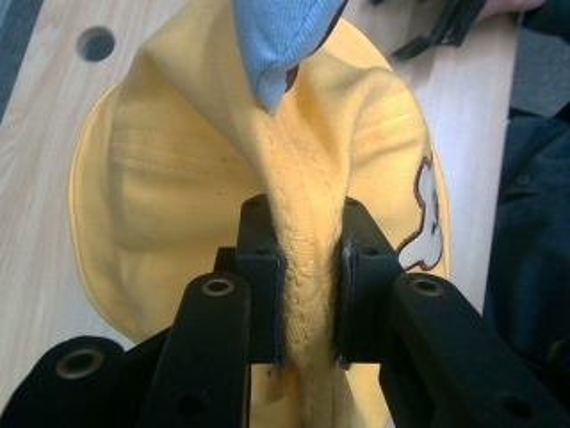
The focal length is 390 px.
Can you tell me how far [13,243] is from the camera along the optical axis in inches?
17.04

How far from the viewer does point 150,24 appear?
0.485 metres

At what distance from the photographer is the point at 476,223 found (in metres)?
0.454

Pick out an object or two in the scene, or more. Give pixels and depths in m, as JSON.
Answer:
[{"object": "blue ear", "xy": [284, 41], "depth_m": 0.084}]

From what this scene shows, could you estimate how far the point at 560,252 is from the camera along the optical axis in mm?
417

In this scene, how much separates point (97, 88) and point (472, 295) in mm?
508

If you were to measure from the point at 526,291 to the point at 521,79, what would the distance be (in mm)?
963

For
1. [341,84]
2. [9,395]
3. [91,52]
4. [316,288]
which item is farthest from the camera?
[91,52]

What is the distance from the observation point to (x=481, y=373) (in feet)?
0.177

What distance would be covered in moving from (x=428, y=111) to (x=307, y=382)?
45.2cm

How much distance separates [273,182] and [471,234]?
1.385 feet

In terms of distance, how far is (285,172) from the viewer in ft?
0.296

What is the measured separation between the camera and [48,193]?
0.444m

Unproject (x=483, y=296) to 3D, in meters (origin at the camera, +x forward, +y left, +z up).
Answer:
(0.441, -0.220, -0.092)

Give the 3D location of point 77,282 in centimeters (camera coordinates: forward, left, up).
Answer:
(42.7, 23.7, -7.8)

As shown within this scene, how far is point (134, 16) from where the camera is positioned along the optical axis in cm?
48.7

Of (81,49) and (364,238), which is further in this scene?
(81,49)

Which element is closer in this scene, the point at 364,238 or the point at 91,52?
the point at 364,238
